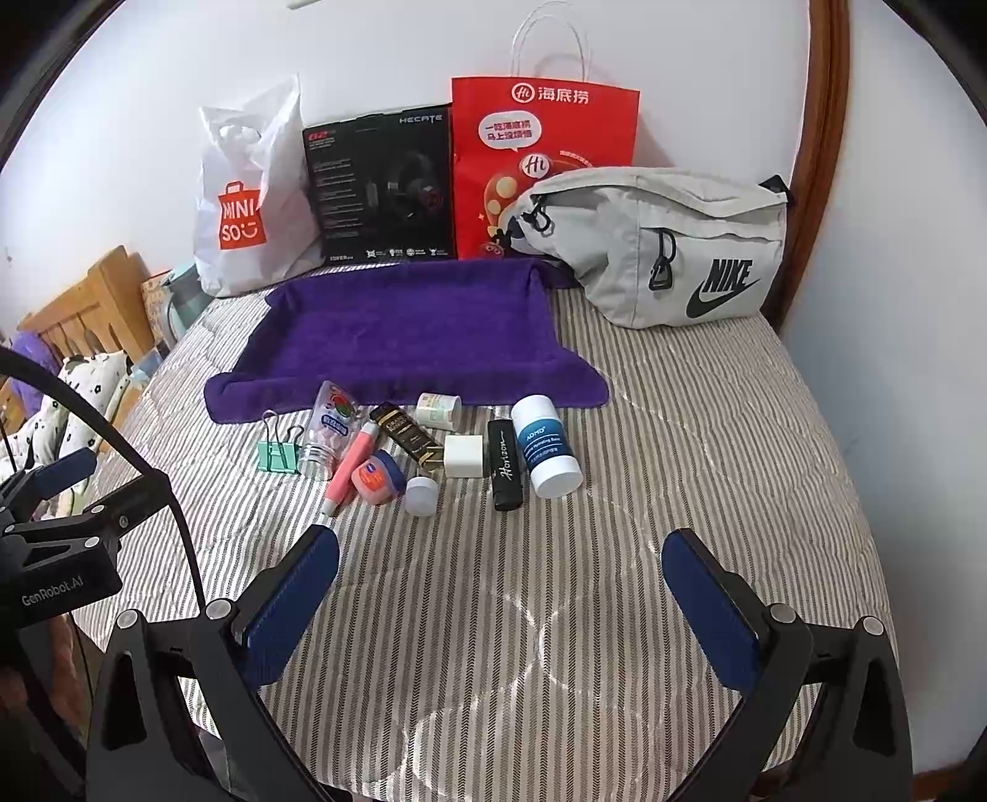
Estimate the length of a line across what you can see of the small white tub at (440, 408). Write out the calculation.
Real span ≈ 3.9 cm
Edge pixels: (413, 411), (461, 415)
Apparent span = √((461 − 413)² + (415 − 411)²) = 48 px
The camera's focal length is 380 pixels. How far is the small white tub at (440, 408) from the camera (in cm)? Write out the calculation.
Distance from the camera = focal length × real span ÷ apparent span = 380 × 3.9 ÷ 48 = 30.9 cm
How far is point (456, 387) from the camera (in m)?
0.322
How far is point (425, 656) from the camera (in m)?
0.201
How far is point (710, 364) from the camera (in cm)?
38.3
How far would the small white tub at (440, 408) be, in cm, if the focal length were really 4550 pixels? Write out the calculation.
Distance from the camera = focal length × real span ÷ apparent span = 4550 × 3.9 ÷ 48 = 369.7 cm
